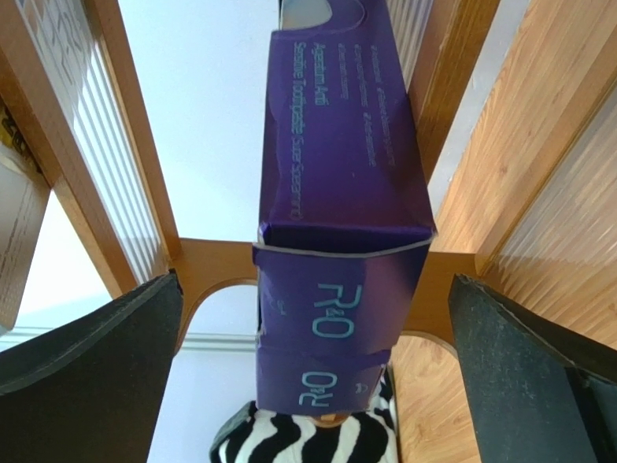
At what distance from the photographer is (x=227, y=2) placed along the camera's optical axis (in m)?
0.42

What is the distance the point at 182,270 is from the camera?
42.5cm

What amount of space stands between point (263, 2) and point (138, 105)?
0.18m

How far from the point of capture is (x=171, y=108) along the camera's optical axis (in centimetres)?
52.8

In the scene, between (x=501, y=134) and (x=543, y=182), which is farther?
(x=501, y=134)

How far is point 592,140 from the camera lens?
1.004 ft

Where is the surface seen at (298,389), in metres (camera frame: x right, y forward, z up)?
(-0.003, 0.155, -0.048)

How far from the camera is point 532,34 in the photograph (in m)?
0.39

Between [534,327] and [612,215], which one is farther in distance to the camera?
[612,215]

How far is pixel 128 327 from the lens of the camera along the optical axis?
11.2cm

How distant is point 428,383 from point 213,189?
39.4 cm

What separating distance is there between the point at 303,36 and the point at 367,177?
2.56 inches

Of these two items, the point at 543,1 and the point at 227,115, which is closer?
the point at 543,1

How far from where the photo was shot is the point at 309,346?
136 millimetres

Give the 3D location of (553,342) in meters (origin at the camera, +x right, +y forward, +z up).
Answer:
(0.045, 0.092, -0.020)

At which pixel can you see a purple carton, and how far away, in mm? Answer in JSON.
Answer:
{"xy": [338, 147], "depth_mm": 123}

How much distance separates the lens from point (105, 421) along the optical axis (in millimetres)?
100

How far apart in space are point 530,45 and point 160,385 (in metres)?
0.39
